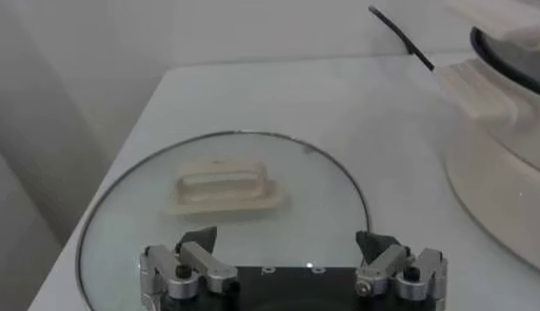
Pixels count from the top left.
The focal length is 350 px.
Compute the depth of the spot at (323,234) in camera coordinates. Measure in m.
about 0.324 metres

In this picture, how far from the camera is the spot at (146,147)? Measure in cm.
about 44.4 centimetres

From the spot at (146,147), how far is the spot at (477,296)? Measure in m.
about 0.385 metres

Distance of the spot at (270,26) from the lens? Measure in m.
about 0.594 metres

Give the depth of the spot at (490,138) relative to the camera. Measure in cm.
about 29.4 centimetres

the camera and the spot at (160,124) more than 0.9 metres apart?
no

